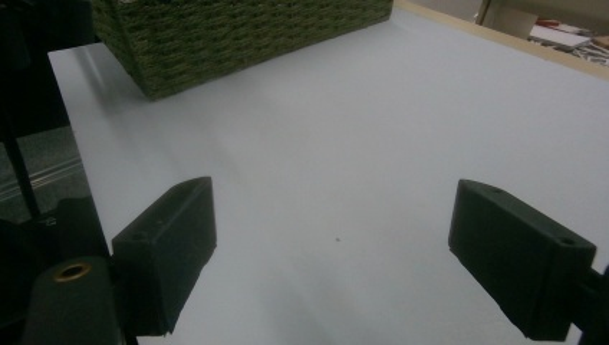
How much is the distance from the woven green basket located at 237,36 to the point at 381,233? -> 10.5 inches.
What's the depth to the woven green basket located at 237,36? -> 13.7 inches.
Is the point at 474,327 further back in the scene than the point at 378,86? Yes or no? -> No.
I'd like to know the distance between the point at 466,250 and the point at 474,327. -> 4.2 inches.
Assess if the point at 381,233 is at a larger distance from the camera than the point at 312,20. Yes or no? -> No.
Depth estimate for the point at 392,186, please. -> 9.5 inches.
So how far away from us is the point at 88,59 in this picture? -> 15.7 inches.
